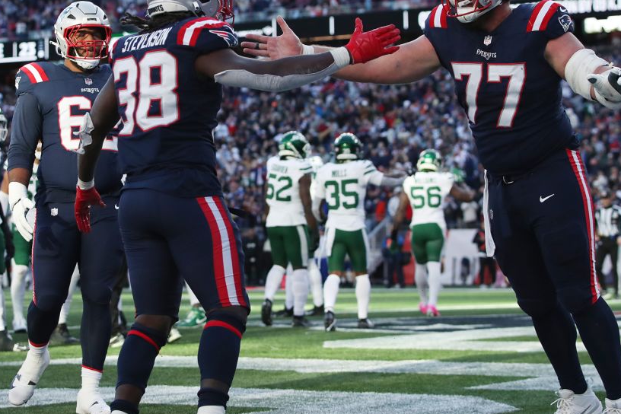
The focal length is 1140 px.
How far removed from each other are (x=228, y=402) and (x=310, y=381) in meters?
1.05

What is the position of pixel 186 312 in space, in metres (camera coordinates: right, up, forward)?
(-1.60, -1.35, 14.57)

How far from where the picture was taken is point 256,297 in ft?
64.1

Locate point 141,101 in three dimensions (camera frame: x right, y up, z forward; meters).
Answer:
(-0.61, 0.38, 4.06)

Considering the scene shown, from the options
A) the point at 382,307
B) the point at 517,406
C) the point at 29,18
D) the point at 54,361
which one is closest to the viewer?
the point at 517,406

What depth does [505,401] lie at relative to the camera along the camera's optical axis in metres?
5.57

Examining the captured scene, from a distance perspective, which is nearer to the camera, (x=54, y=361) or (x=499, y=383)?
(x=499, y=383)

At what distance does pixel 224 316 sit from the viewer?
3.95 m

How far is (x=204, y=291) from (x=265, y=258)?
21369mm

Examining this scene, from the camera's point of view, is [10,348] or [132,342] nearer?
[132,342]

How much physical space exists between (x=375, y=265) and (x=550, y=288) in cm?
2067

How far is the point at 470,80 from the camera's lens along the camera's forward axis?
4597mm

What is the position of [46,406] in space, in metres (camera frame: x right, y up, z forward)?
(-1.31, -0.99, 5.64)

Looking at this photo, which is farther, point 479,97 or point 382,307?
point 382,307

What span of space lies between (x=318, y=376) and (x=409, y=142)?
20776mm

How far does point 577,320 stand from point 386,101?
83.7ft

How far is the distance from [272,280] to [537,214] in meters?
7.99

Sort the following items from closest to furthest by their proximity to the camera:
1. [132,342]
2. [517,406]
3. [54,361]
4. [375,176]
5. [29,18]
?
[132,342], [517,406], [54,361], [375,176], [29,18]

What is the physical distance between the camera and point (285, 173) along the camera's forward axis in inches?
495

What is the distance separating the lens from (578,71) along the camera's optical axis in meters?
4.19

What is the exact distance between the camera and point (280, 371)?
23.7 ft

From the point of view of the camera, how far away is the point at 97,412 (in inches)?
207

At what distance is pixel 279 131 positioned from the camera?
29.8 metres
